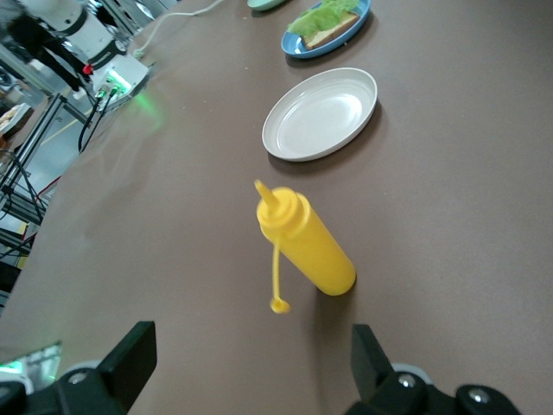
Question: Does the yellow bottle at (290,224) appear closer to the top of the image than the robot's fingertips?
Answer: yes

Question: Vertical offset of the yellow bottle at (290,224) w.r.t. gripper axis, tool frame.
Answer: up 35 mm

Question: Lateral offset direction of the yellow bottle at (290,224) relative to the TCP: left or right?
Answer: right

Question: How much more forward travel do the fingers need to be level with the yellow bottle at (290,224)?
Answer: about 107 mm

